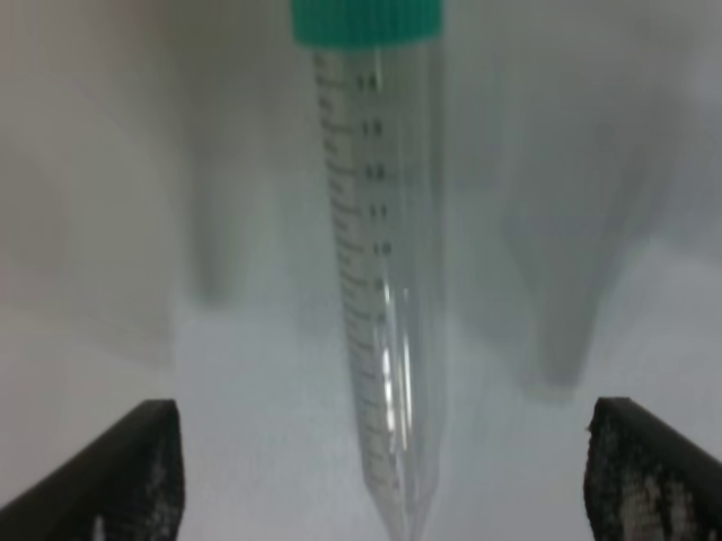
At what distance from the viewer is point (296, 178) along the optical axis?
11.9cm

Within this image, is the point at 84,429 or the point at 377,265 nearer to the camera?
the point at 377,265

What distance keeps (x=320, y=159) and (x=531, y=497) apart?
85mm

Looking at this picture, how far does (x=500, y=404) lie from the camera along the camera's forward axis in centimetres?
13.7

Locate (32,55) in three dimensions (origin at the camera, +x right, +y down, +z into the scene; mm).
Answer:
(-54, -35, 114)

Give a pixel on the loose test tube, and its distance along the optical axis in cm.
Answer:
(378, 317), 13.0 cm

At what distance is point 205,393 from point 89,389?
0.025m

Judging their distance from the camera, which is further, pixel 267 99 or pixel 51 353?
pixel 51 353

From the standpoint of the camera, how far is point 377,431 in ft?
0.469

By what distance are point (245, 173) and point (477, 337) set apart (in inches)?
2.08

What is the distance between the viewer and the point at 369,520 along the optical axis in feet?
0.508

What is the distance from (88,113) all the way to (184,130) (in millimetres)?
16

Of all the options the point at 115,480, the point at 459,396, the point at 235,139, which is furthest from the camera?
the point at 459,396

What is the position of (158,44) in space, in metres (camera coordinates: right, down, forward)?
(-0.033, -0.036, 0.111)

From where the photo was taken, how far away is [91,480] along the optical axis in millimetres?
89

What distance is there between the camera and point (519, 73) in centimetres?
10.8

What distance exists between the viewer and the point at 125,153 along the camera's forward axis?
4.73 inches

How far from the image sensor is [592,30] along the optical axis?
0.340 ft
